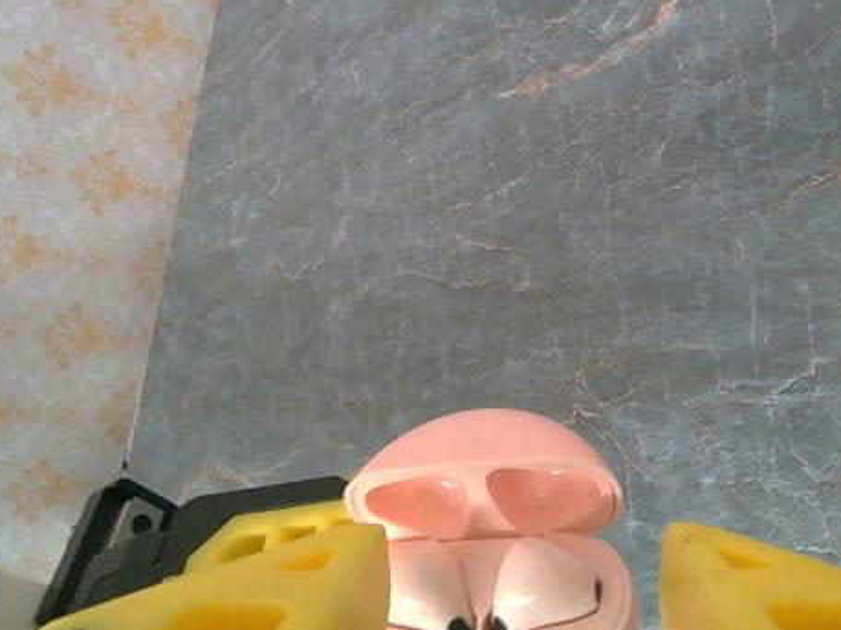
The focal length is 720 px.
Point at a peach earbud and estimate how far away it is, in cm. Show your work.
Position in the image: (545, 588)
Edge pixels: (518, 539), (548, 626)
Apparent size = sqrt((548 - 518)**2 + (626 - 539)**2) = 92 px
Real size ~ 1.3 cm
Depth = focal length * real size / apparent size = 720 * 1.3 / 92 = 10.2 cm
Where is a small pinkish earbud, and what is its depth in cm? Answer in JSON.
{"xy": [427, 594], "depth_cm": 11.2}
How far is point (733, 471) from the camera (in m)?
0.269
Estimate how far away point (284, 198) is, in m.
0.498
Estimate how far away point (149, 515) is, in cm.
17.3
